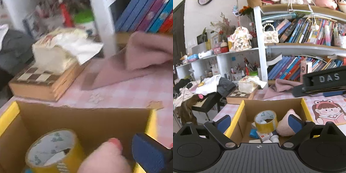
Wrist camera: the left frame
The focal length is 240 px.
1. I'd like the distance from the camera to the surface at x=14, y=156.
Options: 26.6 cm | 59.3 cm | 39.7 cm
39.7 cm
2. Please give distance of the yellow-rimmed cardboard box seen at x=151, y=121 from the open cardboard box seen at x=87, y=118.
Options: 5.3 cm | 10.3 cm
10.3 cm
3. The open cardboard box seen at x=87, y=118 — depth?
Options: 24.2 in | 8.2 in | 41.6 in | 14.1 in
14.1 in
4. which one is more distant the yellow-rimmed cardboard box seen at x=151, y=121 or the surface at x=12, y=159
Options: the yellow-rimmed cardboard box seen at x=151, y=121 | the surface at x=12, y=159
the surface at x=12, y=159
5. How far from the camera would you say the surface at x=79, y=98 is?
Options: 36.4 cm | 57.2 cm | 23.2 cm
57.2 cm
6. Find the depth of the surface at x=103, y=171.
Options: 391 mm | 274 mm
274 mm
